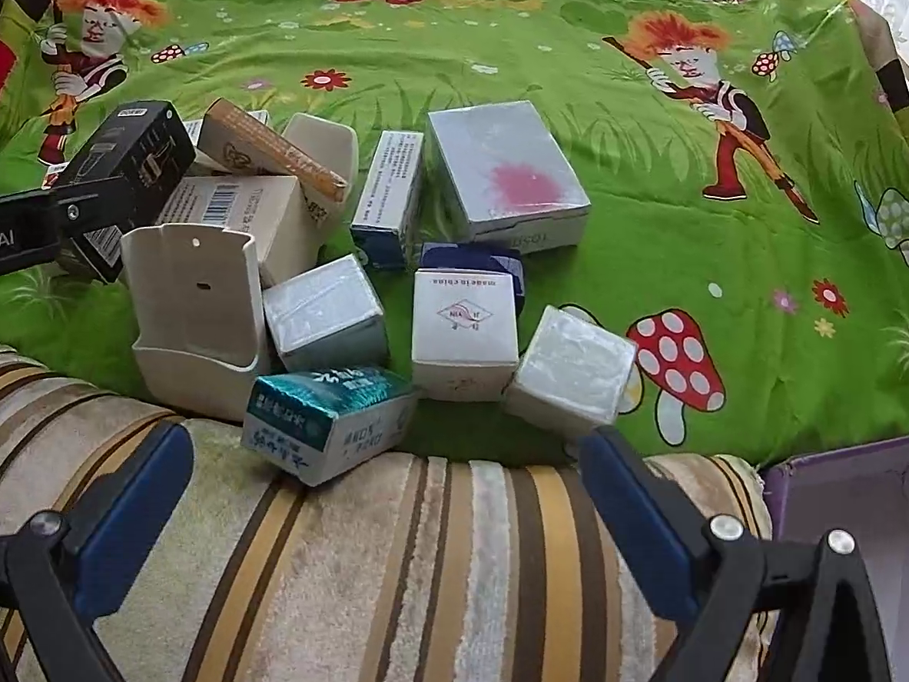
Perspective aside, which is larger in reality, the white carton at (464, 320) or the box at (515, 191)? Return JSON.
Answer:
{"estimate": "box"}
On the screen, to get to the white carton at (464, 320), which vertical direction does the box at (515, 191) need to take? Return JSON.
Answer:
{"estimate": "down"}
